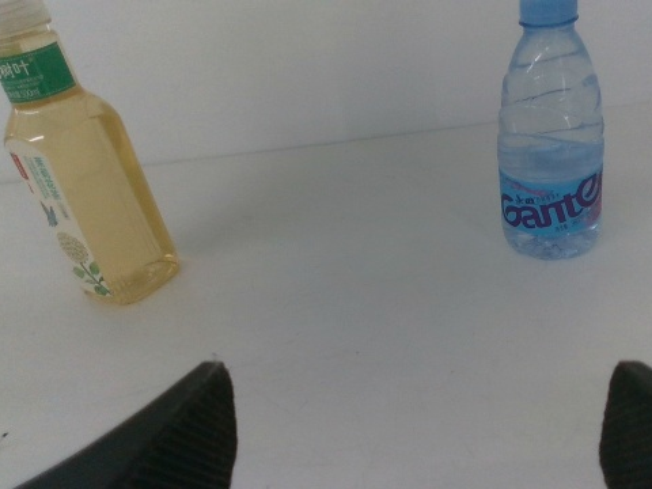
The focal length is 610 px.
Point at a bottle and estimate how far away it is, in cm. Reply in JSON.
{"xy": [67, 140], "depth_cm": 37.3}
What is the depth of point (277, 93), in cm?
60.4
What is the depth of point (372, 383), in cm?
33.3
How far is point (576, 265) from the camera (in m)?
0.397
